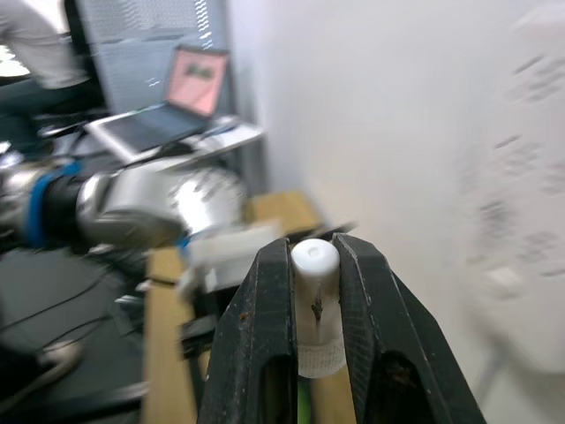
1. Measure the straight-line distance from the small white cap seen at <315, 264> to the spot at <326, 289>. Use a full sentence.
The small white cap seen at <315, 264> and the spot at <326, 289> are 0.8 cm apart.
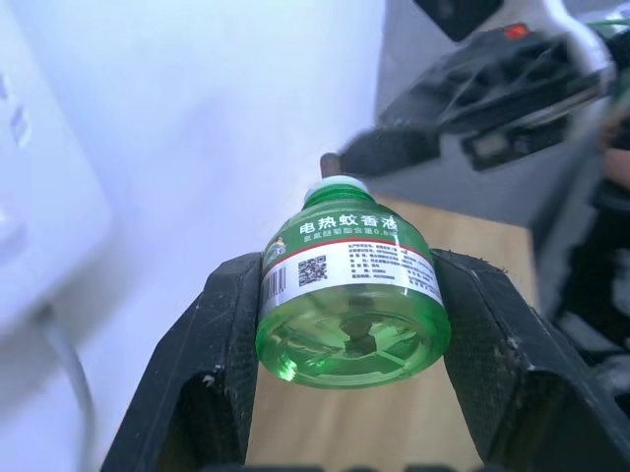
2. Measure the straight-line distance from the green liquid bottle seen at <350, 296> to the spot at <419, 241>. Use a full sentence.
The green liquid bottle seen at <350, 296> and the spot at <419, 241> are 2.5 cm apart.
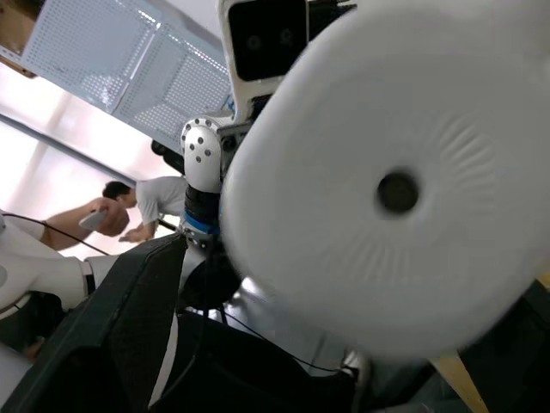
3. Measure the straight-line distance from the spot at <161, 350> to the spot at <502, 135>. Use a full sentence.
The spot at <161, 350> and the spot at <502, 135> are 9.0 cm apart.
